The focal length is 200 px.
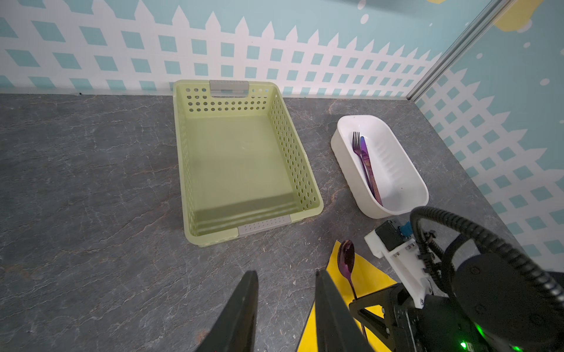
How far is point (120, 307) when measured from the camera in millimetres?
264

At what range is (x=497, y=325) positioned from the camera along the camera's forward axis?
140 millimetres

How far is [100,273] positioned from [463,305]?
1.373 feet

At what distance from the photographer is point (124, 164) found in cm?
35.5

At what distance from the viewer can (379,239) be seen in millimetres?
265

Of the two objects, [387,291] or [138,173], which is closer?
[387,291]

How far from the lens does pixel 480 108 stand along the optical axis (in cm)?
62.2

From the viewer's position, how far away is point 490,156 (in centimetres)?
61.1

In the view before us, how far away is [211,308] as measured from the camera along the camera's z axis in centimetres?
28.8

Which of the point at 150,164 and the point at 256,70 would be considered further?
the point at 256,70

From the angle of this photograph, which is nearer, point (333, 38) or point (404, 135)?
point (333, 38)

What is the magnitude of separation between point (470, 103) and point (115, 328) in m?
0.993

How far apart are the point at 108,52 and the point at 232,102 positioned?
0.253 meters

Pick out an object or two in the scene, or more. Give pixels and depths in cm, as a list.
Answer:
- white tub (397, 170): 50.3 cm
- purple-blue knife (363, 148): 53.9 cm

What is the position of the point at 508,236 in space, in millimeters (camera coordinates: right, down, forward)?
(612, 173, 540)

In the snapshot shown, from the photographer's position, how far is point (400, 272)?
0.239 meters

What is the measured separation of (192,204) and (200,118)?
196 millimetres

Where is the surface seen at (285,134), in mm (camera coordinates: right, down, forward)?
(-1, -71, 424)
